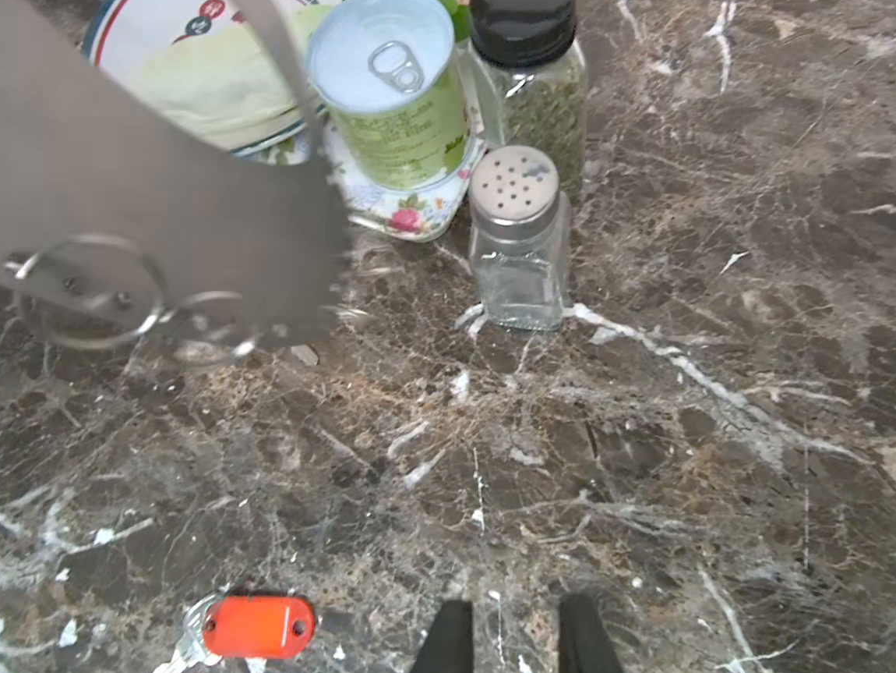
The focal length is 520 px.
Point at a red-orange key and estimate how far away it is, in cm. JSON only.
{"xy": [254, 628], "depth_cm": 22.6}
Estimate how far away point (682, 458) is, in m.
0.239
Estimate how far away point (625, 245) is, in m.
0.280
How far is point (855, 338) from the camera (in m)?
0.251
